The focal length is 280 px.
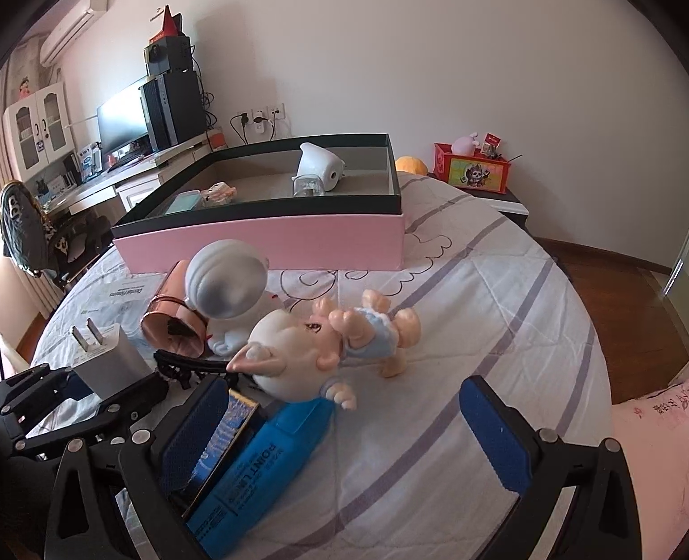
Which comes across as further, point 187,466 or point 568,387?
point 568,387

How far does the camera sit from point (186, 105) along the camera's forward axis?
959 millimetres

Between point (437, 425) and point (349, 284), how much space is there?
4.49 inches

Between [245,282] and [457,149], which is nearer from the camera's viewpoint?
[245,282]

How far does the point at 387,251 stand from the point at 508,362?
112 millimetres

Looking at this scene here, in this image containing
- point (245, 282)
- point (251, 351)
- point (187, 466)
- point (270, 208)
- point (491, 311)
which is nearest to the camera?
point (187, 466)

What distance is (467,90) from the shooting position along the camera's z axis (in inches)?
39.40

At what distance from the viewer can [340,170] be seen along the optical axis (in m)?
0.314

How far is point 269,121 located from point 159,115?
0.559m

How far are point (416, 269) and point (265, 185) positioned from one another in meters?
0.258

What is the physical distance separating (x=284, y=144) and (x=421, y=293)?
0.315 metres

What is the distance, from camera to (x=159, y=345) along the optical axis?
145mm

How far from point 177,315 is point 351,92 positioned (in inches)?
52.47

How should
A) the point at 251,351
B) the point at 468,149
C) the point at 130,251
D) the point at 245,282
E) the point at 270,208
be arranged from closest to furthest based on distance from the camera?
the point at 251,351 < the point at 245,282 < the point at 270,208 < the point at 130,251 < the point at 468,149

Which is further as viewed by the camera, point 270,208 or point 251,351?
point 270,208

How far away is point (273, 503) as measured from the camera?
0.088m

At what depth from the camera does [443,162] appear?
1088mm

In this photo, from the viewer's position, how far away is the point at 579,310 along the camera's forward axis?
0.158 metres

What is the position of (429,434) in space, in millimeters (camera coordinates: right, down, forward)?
(40, 71, 110)

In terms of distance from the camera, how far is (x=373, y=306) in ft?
0.423

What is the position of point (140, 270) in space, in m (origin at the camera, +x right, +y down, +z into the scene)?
(-0.214, -0.014, 0.233)

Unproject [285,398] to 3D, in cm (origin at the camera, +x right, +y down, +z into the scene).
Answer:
(-2.3, 4.7, 10.1)

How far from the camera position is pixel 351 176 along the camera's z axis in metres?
0.361
